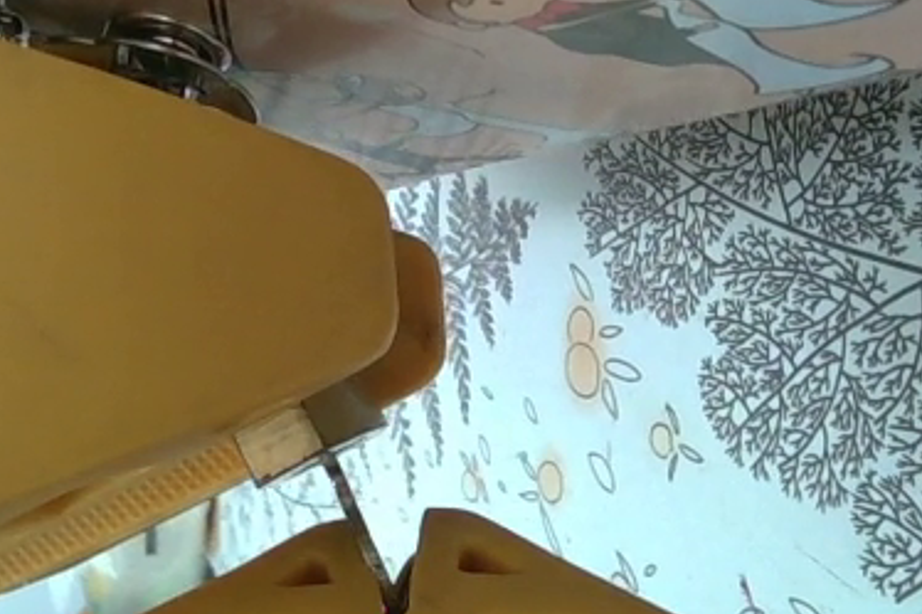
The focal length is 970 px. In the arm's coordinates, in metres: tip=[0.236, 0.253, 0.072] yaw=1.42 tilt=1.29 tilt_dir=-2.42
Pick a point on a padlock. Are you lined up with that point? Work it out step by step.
Padlock: at (282, 440)
Spot straight below the gripper: (878, 543)
Error right in the picture ≈ 0.011 m (as if seen from straight overhead; perspective puts the point's pixel left of the landing spot)
Error up in the picture ≈ 0.013 m
Picture right, in the arm's axes = (cos(yaw), sin(yaw)) = (cos(1.42), sin(1.42)) = (0.150, 0.989)
Picture up, in the arm's axes = (-sin(yaw), cos(yaw)) = (-0.989, 0.150)
Move = error right × picture right + error up × picture up = 0.011 × (0.150, 0.989) + 0.013 × (-0.989, 0.150) = (-0.011, 0.013) m
Goal = tip + move = (0.236, 0.253) + (-0.011, 0.013) = (0.225, 0.266) m
Distance to move = √((-0.011)² + 0.013²) = 0.017 m
Lined up (within 0.02 m)? 0.017 < 0.02, so yes
